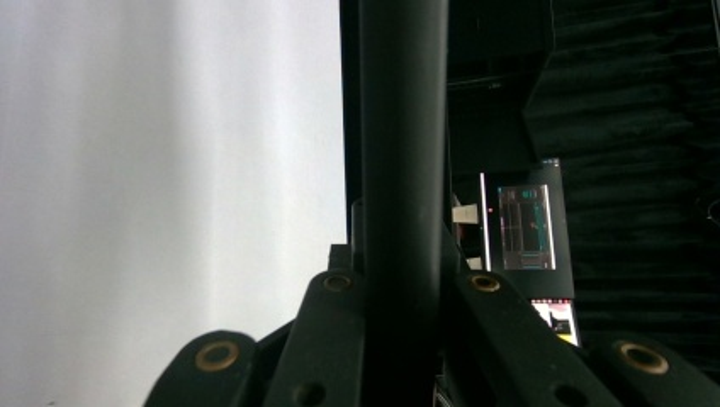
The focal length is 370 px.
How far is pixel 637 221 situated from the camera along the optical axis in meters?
1.843

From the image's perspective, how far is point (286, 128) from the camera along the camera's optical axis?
0.279 meters

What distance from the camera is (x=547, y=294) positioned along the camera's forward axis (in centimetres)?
154.4

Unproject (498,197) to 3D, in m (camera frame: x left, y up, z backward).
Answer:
(-0.623, 0.028, -1.637)

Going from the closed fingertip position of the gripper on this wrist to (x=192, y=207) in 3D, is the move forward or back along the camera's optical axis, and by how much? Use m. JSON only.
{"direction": "forward", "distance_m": 0.063}

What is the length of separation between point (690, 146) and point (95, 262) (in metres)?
2.433

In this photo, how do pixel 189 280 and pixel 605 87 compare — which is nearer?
pixel 189 280

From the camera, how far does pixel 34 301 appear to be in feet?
0.356

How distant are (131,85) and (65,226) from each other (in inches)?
2.41

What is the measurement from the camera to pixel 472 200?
5.464 feet

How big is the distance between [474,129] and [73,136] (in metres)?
1.807

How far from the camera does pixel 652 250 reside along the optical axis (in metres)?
1.830

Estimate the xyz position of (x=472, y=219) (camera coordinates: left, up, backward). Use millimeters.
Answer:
(-427, -59, -1373)

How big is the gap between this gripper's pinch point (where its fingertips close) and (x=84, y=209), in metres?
0.103

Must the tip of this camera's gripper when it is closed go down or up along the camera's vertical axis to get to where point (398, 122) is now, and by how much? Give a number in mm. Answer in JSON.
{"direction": "up", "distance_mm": 21}

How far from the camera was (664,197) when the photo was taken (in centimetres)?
182.4

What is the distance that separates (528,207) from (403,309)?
1.711 m

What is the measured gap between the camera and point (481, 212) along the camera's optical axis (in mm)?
1647

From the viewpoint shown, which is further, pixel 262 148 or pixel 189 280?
pixel 262 148

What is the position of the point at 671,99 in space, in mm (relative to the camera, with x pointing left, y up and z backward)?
(-1566, 524, -1827)

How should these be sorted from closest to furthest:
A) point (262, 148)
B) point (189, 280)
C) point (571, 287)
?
point (189, 280) < point (262, 148) < point (571, 287)

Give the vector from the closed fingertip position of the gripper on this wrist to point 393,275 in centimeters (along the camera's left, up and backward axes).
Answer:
(0.3, -0.4, 5.0)

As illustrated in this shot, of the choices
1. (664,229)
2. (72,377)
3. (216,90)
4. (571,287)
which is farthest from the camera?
(664,229)

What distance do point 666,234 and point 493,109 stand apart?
1.066 m

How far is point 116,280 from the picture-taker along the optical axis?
0.134 metres

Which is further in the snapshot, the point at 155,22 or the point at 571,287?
the point at 571,287

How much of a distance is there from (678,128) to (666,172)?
226 millimetres
